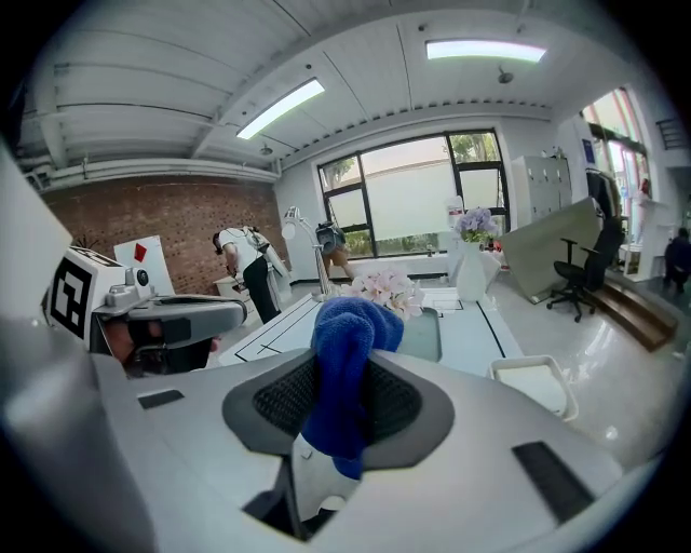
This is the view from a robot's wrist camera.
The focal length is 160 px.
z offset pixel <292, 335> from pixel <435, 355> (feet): 0.7
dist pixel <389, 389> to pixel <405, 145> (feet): 11.9
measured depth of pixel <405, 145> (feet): 8.2
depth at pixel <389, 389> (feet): 0.3
